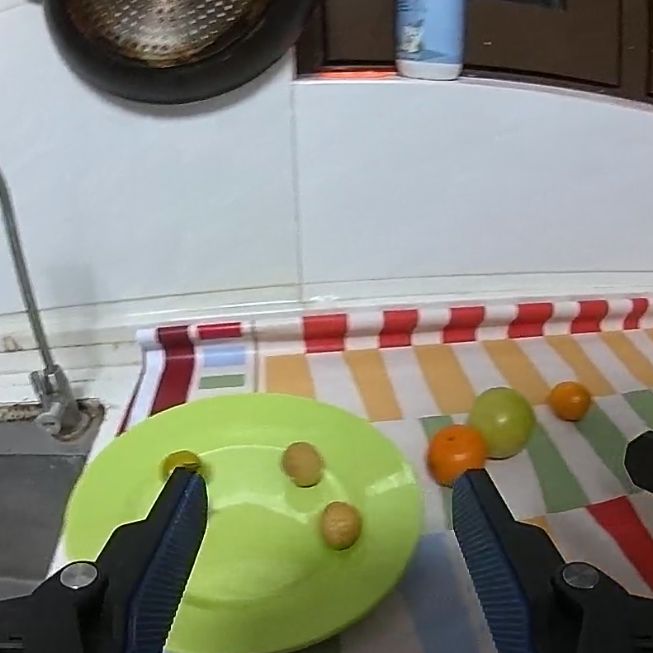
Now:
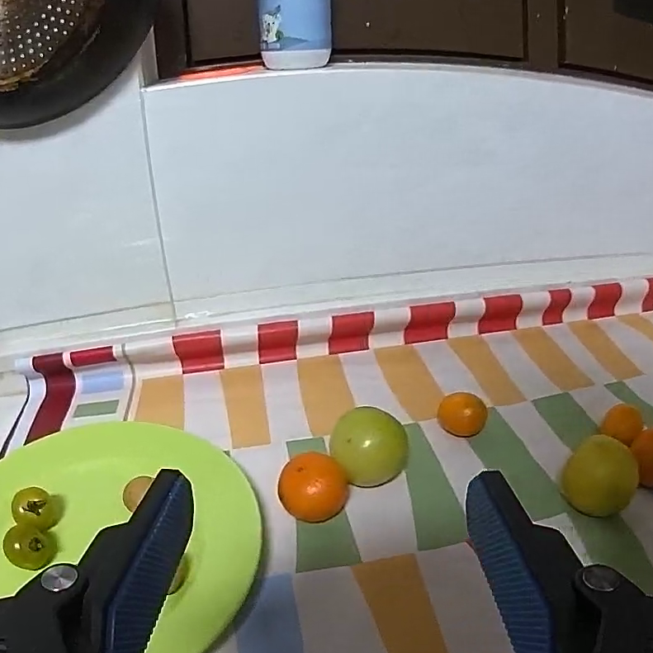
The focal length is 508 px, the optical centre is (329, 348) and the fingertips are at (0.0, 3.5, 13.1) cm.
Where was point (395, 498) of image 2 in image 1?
[519, 470]
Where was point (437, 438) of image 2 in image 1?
[548, 421]
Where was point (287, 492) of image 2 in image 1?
[437, 459]
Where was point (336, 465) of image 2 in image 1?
[480, 436]
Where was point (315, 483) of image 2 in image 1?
[463, 451]
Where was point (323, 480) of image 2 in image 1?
[470, 448]
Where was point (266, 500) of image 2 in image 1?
[414, 467]
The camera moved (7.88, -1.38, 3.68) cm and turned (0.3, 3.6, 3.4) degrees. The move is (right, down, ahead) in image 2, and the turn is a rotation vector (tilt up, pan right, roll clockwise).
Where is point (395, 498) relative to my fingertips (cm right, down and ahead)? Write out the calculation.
In image 1: (519, 470)
Lens distortion: too large to triangulate
Estimated depth ≈ 30.9 cm
Right of the camera ≈ 4.2 cm
Down from the camera ≈ 9.4 cm
Offset = (right, down, depth) − fingertips = (4.2, 9.4, 30.9) − (0.0, 3.5, 13.1) = (4.2, 5.9, 17.8) cm
Between the fingers? no
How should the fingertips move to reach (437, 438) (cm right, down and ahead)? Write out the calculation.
In image 1: (548, 421)
Lens distortion: too large to triangulate
Estimated depth ≈ 35.6 cm
Right of the camera ≈ 7.8 cm
Down from the camera ≈ 6.5 cm
Offset = (right, down, depth) − fingertips = (7.8, 6.5, 35.6) − (0.0, 3.5, 13.1) = (7.8, 3.0, 22.5) cm
Between the fingers? no
